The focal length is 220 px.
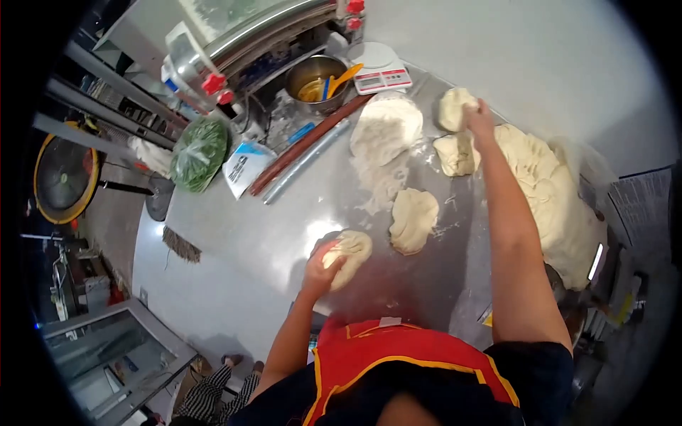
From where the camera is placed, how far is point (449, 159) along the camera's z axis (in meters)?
0.510

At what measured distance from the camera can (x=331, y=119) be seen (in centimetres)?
51.1

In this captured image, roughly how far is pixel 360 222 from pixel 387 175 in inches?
5.31

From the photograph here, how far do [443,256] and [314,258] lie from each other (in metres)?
0.340

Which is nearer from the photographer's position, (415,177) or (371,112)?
(371,112)

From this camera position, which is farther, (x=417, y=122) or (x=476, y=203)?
(x=476, y=203)

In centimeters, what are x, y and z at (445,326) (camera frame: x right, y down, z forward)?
(26.7, 32.6, 54.6)

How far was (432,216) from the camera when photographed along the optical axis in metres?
0.503

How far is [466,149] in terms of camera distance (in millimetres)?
504

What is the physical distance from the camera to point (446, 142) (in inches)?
20.10

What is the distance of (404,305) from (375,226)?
230 mm

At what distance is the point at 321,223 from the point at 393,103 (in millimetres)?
356

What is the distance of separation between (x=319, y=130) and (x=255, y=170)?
0.189 m

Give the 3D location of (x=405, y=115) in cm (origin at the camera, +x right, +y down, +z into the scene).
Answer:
(12.5, -24.9, 48.8)

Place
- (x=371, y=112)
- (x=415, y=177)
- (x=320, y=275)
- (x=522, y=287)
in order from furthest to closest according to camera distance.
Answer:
(x=415, y=177), (x=371, y=112), (x=320, y=275), (x=522, y=287)

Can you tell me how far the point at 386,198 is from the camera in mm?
536

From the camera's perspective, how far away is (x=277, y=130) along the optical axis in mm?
535

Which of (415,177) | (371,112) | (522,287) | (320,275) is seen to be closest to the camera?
(522,287)

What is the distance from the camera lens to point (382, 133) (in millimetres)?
496

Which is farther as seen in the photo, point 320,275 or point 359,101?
point 359,101

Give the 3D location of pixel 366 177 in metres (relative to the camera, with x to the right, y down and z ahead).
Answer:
(0.029, -0.095, 0.531)

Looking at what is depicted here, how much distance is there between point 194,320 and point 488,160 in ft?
6.296

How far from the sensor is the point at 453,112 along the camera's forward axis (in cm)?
43.8
